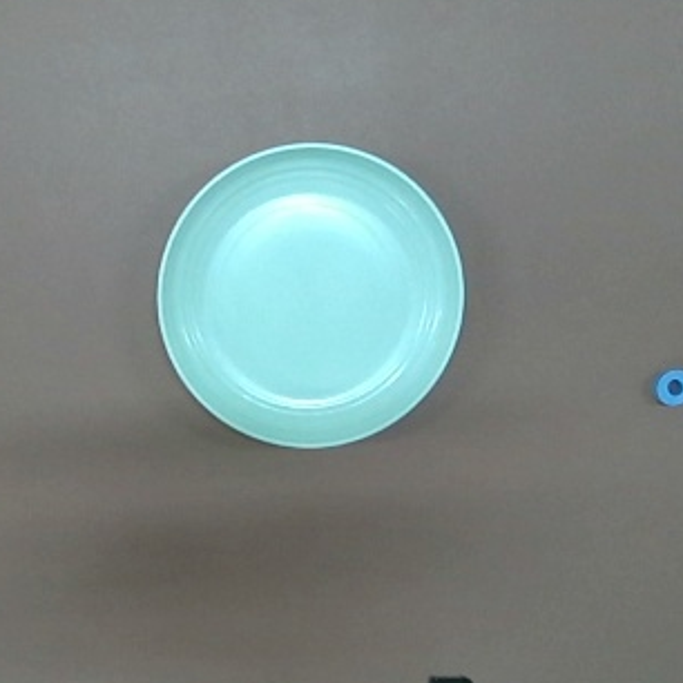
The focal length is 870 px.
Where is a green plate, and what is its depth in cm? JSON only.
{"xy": [313, 275], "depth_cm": 57.6}
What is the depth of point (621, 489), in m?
0.60
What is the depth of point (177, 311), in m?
0.57
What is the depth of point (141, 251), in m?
0.58
